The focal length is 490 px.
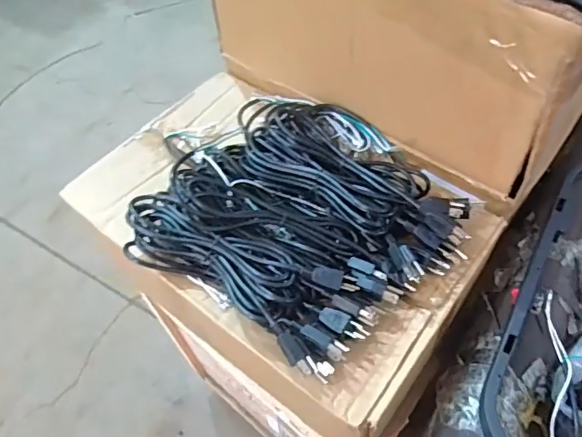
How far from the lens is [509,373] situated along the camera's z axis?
58.0cm

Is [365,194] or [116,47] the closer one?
[365,194]

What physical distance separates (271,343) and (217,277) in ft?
0.352

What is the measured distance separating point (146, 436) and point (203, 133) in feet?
3.360

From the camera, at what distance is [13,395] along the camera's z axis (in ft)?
4.947

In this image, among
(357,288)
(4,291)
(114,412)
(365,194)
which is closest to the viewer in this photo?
(357,288)

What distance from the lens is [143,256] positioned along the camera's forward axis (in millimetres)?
639

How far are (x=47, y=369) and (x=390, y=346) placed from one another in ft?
4.395

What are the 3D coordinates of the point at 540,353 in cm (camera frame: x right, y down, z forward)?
(31.5, 17.0, 60.5)

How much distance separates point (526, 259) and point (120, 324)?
1.308 meters

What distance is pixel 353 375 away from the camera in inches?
21.92

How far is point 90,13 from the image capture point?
7.913 ft

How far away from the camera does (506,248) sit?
27.87 inches

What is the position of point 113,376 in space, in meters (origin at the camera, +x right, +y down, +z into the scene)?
(-0.539, 0.481, 1.534)

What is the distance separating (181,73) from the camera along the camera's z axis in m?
2.596

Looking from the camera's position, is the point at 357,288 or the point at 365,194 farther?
the point at 365,194

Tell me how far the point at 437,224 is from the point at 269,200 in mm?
229

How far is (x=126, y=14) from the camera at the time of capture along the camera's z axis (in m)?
2.469

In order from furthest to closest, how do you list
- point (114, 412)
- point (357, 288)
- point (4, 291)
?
1. point (4, 291)
2. point (114, 412)
3. point (357, 288)

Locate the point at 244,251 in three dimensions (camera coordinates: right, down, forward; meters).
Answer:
(-0.058, 0.041, 0.615)

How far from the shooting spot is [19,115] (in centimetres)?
223.2

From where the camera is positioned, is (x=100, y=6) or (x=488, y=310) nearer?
(x=488, y=310)

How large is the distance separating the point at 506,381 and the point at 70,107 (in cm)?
230.4
